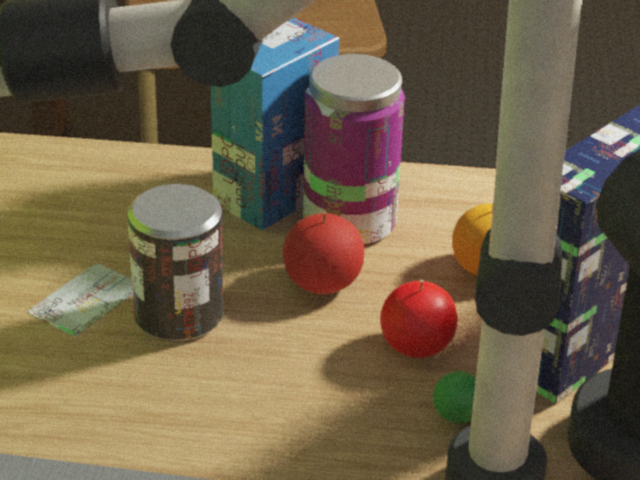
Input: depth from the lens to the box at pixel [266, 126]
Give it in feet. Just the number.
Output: 4.4
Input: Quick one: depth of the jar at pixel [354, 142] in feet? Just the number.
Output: 4.3
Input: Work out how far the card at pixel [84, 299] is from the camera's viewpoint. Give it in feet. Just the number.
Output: 4.3
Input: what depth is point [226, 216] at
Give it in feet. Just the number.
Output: 4.6
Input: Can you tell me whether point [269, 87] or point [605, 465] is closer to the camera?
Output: point [605, 465]
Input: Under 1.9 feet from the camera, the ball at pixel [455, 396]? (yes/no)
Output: No.
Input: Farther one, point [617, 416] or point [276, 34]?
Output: point [276, 34]
